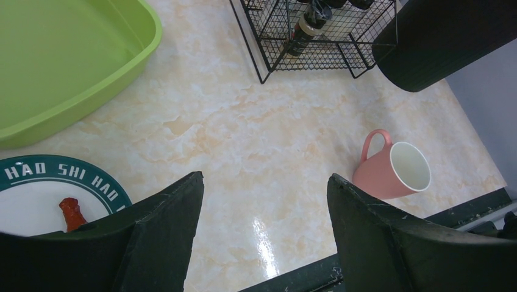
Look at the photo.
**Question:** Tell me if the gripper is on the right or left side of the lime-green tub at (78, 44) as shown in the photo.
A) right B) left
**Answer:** A) right

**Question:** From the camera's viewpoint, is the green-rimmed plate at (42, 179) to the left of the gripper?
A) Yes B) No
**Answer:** A) Yes

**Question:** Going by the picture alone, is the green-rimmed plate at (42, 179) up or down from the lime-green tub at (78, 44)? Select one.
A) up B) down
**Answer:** B) down

